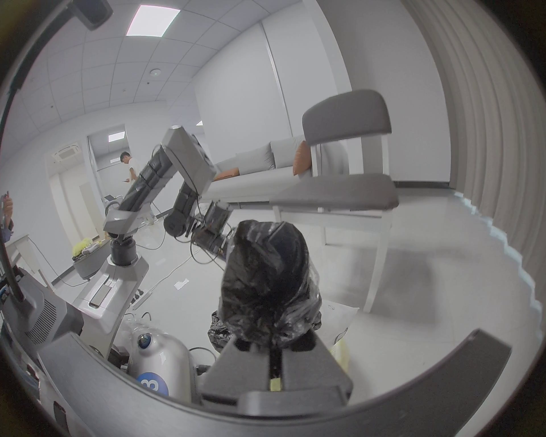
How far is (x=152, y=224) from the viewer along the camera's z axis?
9.019ft

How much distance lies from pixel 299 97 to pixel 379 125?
1.752m

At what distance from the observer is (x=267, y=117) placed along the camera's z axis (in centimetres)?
200.8

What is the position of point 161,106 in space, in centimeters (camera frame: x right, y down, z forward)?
(-323.6, -331.5, 301.6)

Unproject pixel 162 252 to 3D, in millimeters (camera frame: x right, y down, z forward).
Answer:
(-1157, 353, 1327)

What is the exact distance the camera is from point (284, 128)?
1.962 m

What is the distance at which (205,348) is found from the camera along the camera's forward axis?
1.393ft

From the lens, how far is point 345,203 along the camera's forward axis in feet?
1.053

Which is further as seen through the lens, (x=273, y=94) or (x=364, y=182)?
(x=273, y=94)

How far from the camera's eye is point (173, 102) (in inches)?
119.99

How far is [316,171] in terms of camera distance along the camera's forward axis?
0.714 metres

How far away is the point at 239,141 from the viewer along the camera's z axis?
2.472 meters

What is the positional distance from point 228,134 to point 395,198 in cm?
296.9

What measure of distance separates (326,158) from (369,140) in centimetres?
80.6

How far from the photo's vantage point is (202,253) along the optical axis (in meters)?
1.145

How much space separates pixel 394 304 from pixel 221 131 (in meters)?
3.359

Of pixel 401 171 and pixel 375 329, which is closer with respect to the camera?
pixel 375 329

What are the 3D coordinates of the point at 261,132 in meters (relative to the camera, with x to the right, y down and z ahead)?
(-0.163, -1.405, 2.182)

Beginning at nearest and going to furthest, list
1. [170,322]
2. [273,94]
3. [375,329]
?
[375,329] < [170,322] < [273,94]

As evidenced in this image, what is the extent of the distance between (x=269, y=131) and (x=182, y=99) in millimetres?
3426

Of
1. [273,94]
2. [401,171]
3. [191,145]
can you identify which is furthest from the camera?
[273,94]

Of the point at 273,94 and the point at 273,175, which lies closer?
the point at 273,175

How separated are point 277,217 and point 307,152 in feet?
2.785
